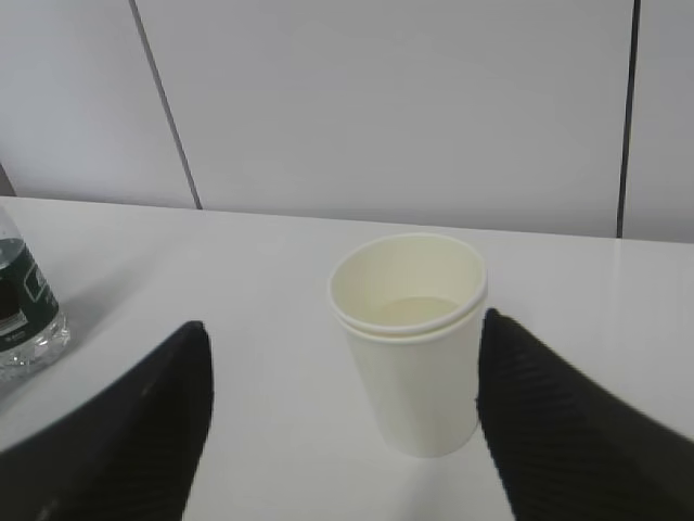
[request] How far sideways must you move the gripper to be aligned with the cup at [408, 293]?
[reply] right by 0.036 meters
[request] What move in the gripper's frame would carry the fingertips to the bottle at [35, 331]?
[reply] left by 0.209 meters / down by 0.136 meters / forward by 0.216 meters
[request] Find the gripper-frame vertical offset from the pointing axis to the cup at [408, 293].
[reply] down by 0.068 meters
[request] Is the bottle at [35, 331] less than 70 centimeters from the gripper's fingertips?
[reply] yes
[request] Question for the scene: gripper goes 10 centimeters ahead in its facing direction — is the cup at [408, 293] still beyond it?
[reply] yes
